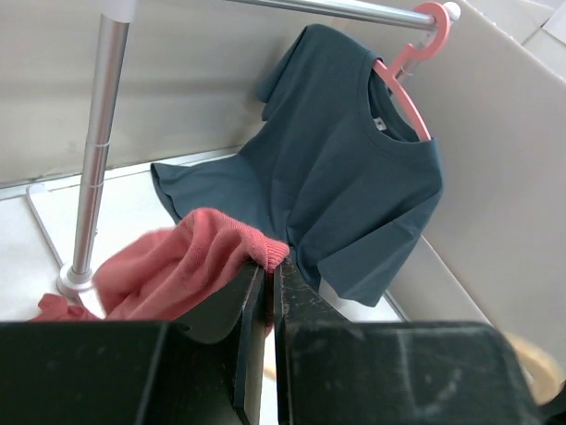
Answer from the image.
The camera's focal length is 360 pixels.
Work out how far point column 424, row 234 is from the camera's viewpoint.
1: 809 mm 2: 453 mm
1
In this picture, how far from the camera is point column 230, row 96?
1: 800 mm 2: 1614 mm 3: 3258 mm
1
Taking point column 489, row 134 as the closer one, how much farther is point column 205, row 197?
1: 34 mm 2: 63 mm 3: 118 mm
3
Give me the range from the camera to point column 437, row 5.
1: 509 mm 2: 80 mm 3: 148 mm 4: 274 mm
1
Give me the direct distance from point column 181, row 34 to point column 489, row 134.
1: 391 mm 2: 576 mm
2
What's the camera's distance to point column 181, row 34?
1: 1239 mm 2: 2555 mm 3: 601 mm 4: 5266 mm
3
